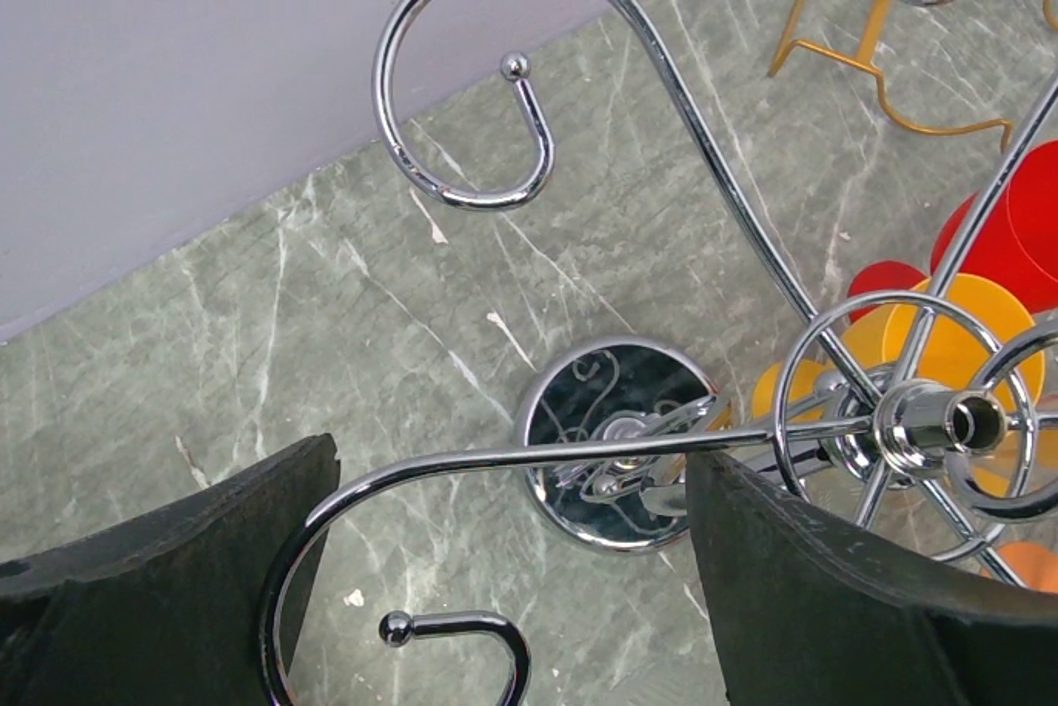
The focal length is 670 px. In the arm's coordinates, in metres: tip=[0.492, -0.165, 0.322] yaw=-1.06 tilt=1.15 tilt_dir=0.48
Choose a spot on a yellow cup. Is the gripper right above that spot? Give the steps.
Yellow cup: pixel (952, 358)
Spot straight below the gripper: (490, 519)
Offset right in the image ≈ 0.247 m
Offset up in the image ≈ 0.083 m
Image right, in the arm's axes = (cos(yaw), sin(yaw)) = (cos(-1.06), sin(-1.06)) = (0.489, -0.872)
Image up, in the arm's axes = (-sin(yaw), cos(yaw)) = (0.872, 0.489)
Move = offset right · image right + offset up · image up = 0.247 · (0.489, -0.872) + 0.083 · (0.872, 0.489) = (0.193, -0.175) m
Target = tip + move = (0.492, -0.165) + (0.193, -0.175) = (0.685, -0.340) m
Distance to move = √(0.193² + (-0.175)²) = 0.261 m
Lined up (within 0.02 m)? 0.261 ≥ 0.02, so no
